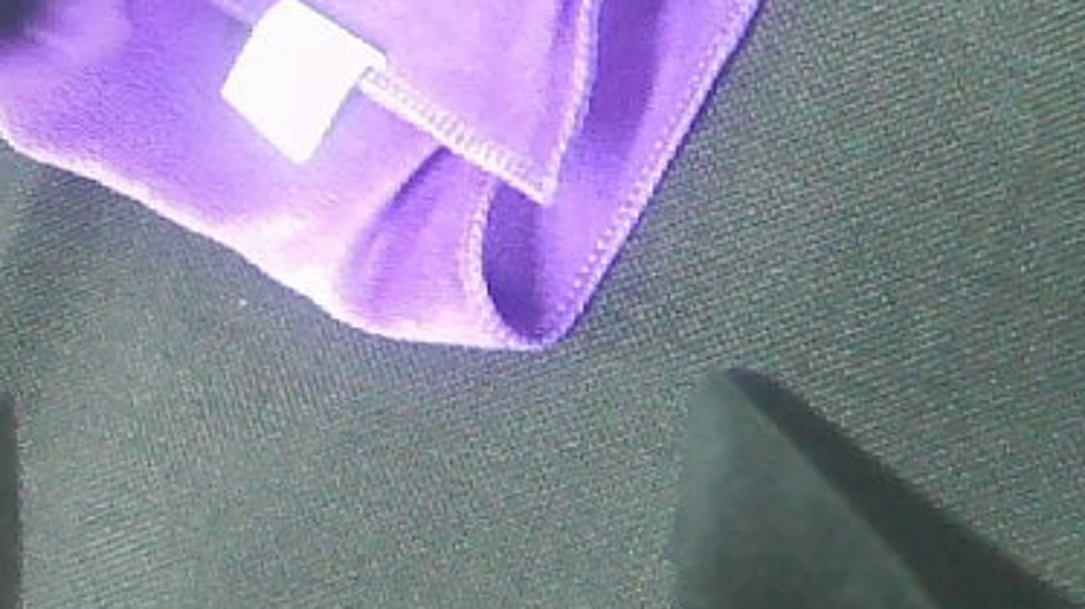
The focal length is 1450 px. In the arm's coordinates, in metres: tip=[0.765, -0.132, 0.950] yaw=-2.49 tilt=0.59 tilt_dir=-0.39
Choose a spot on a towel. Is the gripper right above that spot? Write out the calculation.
Towel: pixel (369, 44)
Where the gripper would land: (611, 386)
Gap right in the image ≈ -0.043 m
Gap up in the image ≈ 0.068 m
Image right, in the arm's axes = (cos(yaw), sin(yaw)) = (cos(-2.49), sin(-2.49)) = (-0.795, -0.606)
Image up, in the arm's axes = (-sin(yaw), cos(yaw)) = (0.606, -0.795)
Move = gap right × image right + gap up × image up = -0.043 × (-0.795, -0.606) + 0.068 × (0.606, -0.795) = (0.075, -0.028) m
Target = tip + move = (0.765, -0.132) + (0.075, -0.028) = (0.840, -0.160) m
Length of the move = √(0.075² + (-0.028)²) = 0.080 m
Lined up (within 0.02 m)? 0.080 ≥ 0.02, so no
